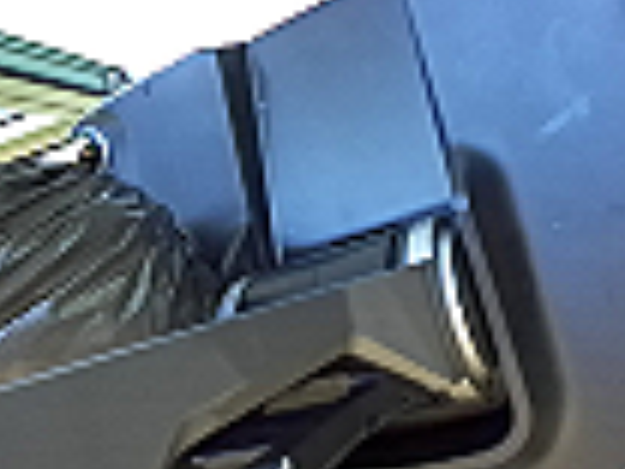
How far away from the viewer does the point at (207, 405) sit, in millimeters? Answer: roughly 163 millimeters
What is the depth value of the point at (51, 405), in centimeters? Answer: roughly 12.6 centimeters
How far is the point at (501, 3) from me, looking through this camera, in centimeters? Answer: roughly 39.9 centimeters
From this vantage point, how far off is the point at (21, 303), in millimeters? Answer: roughly 329 millimeters
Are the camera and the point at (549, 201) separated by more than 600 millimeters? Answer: no
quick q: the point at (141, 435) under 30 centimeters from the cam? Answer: yes
